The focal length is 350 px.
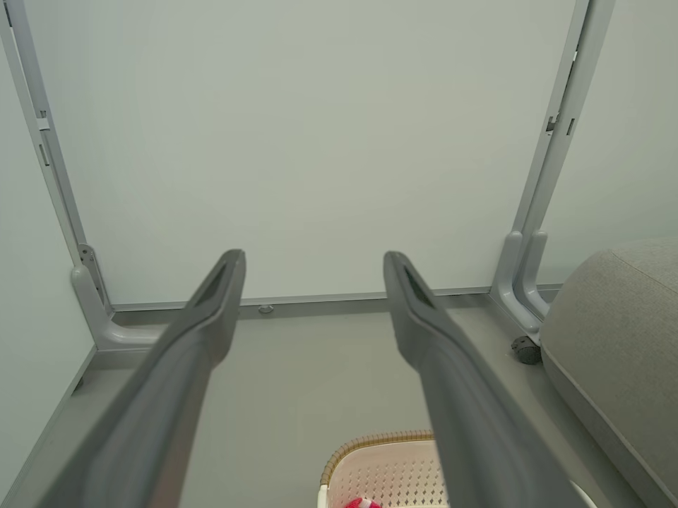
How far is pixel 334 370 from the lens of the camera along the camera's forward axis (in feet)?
2.461

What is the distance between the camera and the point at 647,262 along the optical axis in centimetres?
55.3

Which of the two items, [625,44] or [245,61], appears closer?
[245,61]

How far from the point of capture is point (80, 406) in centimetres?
61.3

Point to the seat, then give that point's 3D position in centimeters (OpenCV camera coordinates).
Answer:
(649,353), at (42.0, 13.4, 49.5)

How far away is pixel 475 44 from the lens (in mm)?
638

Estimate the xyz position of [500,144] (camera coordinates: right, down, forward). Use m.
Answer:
(0.336, -0.230, 0.746)

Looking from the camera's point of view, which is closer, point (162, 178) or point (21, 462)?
point (21, 462)

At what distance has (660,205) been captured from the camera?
0.908 meters

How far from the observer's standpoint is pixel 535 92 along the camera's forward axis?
0.706 meters

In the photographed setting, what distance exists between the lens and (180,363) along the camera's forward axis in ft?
0.223

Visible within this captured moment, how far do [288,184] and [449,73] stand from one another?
36.8cm

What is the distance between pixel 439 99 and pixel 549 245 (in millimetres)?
487

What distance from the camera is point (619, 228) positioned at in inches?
36.21

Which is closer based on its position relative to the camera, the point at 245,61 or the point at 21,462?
the point at 21,462

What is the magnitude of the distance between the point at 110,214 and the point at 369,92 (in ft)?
1.845

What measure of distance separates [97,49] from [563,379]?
98.2 centimetres

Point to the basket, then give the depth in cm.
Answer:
[383, 470], 48.3 cm

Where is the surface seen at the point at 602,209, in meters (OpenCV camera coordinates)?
(0.635, -0.108, 0.880)
